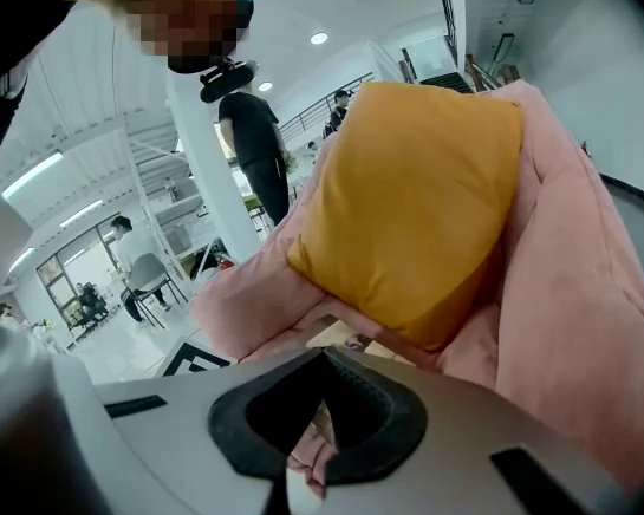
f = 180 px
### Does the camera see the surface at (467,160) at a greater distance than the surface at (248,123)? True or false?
False.

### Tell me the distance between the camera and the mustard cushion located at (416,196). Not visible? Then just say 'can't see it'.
Approx. 9.7 inches.

